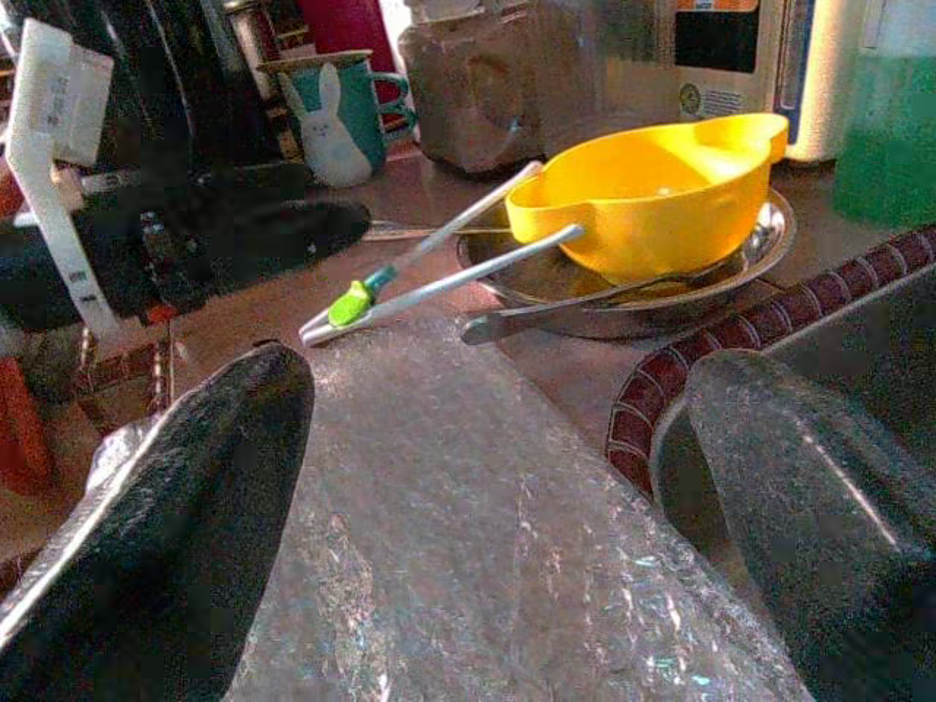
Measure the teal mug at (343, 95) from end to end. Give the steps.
Real size ≈ 9.9 cm
Endpoints: (324, 54), (378, 167)
Apparent size = √((378 − 324)² + (167 − 54)²) = 125 px
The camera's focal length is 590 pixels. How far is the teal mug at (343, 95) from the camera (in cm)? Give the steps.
Depth = focal length × real size ÷ apparent size = 590 × 9.9 ÷ 125 = 46.7 cm
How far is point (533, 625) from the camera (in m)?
0.146
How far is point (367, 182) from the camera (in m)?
0.536
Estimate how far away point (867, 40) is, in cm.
28.0
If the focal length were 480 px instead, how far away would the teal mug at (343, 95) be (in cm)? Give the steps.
Depth = focal length × real size ÷ apparent size = 480 × 9.9 ÷ 125 = 38.0 cm
